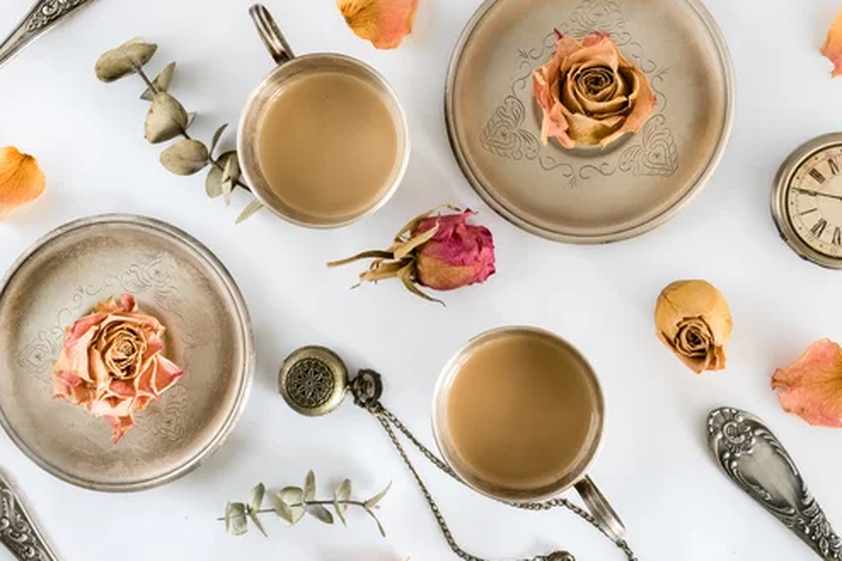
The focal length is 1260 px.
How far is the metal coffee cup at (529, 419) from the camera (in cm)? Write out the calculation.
Edge pixels: (471, 339), (623, 538)
True size ≈ 9.7 cm
Size in the image = √((623 - 471)² + (538 - 339)²) = 250 px
Depth = focal length · true size / size in the image = 1260 · 9.7 / 250 = 48.9 cm
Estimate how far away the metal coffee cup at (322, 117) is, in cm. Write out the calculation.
Edge pixels: (263, 4), (265, 207)
True size ≈ 7.9 cm
Size in the image = √((265 - 263)² + (207 - 4)²) = 203 px
Depth = focal length · true size / size in the image = 1260 · 7.9 / 203 = 49.0 cm
